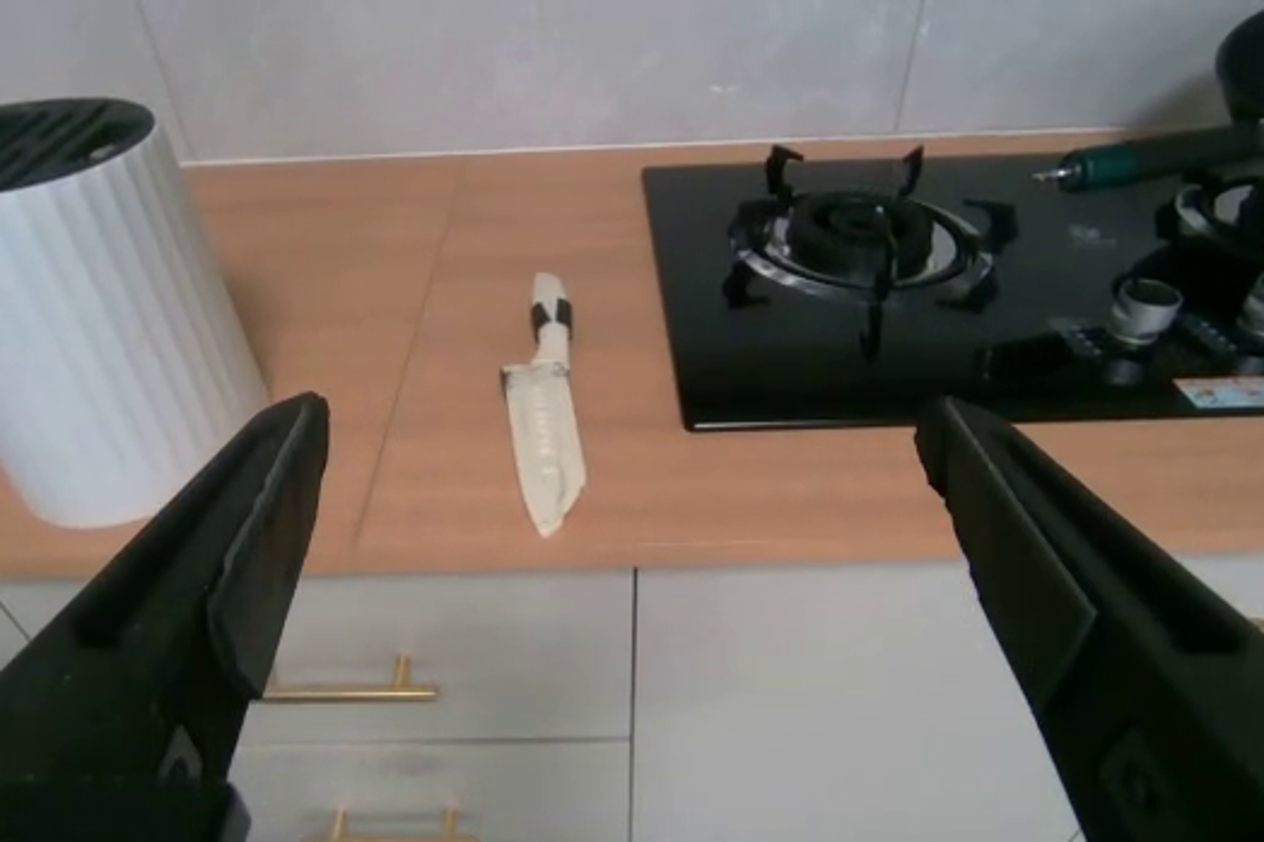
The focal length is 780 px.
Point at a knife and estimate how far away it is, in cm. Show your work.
Pixel: (543, 433)
Edges: (509, 408), (569, 402)
Span in the image = sqrt((569 - 509)**2 + (408 - 402)**2) = 60 px
True span ~ 3.8 cm
Distance from the camera = focal length * true span / span in the image = 780 * 3.8 / 60 = 49.4 cm
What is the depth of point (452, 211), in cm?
72.9
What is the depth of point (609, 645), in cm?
49.8
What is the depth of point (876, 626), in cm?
48.2
